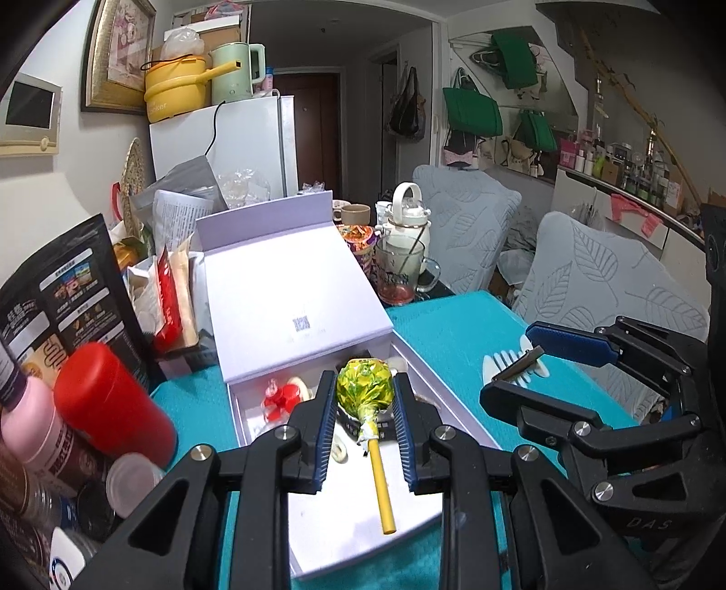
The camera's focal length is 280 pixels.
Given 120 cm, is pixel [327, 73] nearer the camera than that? no
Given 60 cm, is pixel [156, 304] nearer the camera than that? yes
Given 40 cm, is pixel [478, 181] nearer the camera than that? no
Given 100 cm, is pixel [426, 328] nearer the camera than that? yes
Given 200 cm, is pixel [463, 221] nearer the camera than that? yes
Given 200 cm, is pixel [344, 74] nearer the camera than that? no
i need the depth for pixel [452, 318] 45.4 cm
